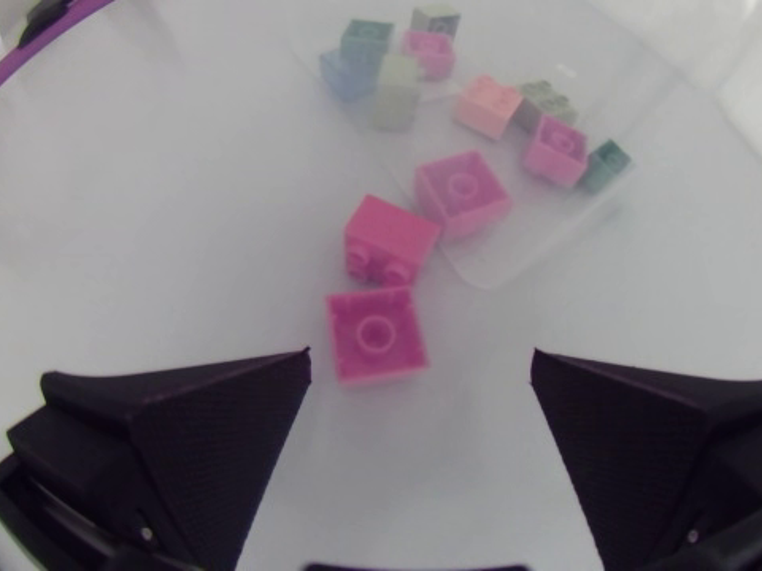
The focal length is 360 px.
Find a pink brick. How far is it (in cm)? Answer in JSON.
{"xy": [370, 316], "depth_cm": 12.5}
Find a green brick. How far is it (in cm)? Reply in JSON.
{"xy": [607, 159], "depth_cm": 18.4}
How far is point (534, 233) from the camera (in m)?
0.180
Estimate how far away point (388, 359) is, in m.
0.121
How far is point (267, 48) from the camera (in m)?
0.218
